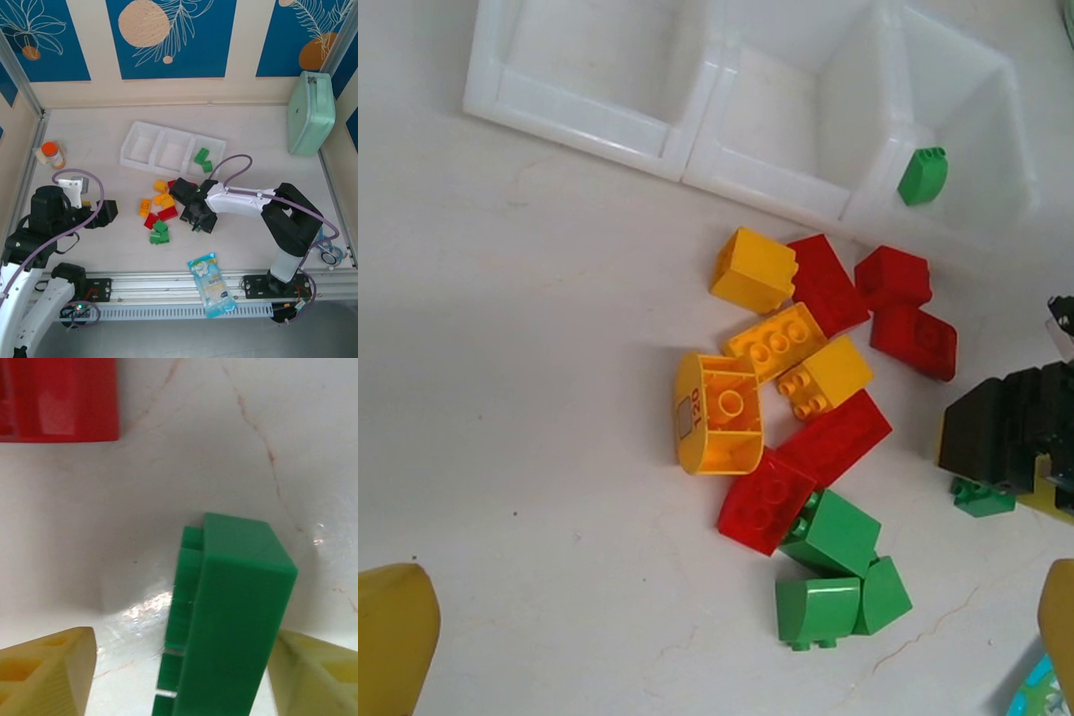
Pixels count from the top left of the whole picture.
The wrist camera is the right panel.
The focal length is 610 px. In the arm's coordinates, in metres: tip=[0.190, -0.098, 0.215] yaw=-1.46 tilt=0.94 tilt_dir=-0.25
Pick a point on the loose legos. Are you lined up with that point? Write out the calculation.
Loose legos: at (796, 409)
Spot straight below the gripper: (537, 620)
Gap right in the image ≈ 0.132 m
Gap up in the image ≈ 0.114 m
Image right, in the arm's axes = (cos(yaw), sin(yaw)) = (cos(-1.46), sin(-1.46)) = (0.111, -0.994)
Image up, in the arm's axes = (-sin(yaw), cos(yaw)) = (0.994, 0.111)
Move = gap right × image right + gap up × image up = 0.132 × (0.111, -0.994) + 0.114 × (0.994, 0.111) = (0.128, -0.119) m
Target = tip + move = (0.190, -0.098) + (0.128, -0.119) = (0.318, -0.217) m
Distance to move = √(0.128² + (-0.119)²) = 0.175 m
Lined up (within 0.02 m)? 0.175 ≥ 0.02, so no
